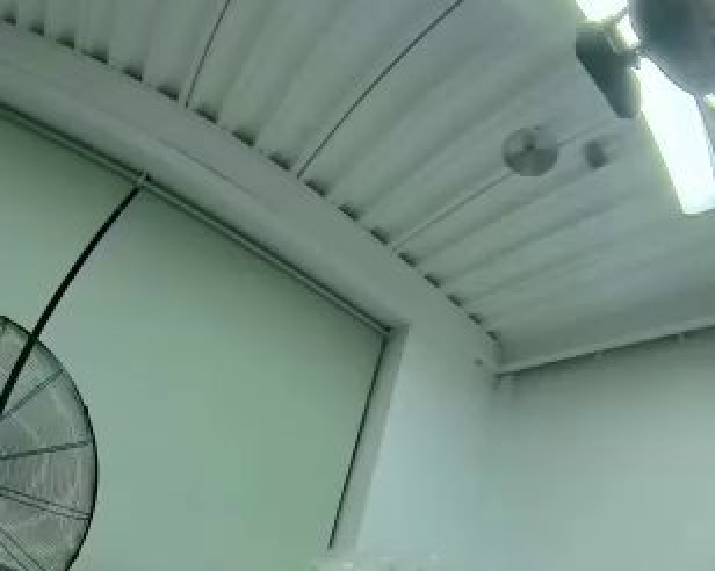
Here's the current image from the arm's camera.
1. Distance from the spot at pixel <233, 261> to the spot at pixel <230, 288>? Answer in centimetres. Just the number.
19.0
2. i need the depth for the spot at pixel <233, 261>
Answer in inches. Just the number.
86.2
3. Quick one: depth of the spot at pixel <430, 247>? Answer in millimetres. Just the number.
2373
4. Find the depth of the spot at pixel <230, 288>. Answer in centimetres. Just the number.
210.1
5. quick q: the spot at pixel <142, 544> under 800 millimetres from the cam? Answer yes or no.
No.
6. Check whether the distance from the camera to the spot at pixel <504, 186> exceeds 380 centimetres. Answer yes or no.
No.
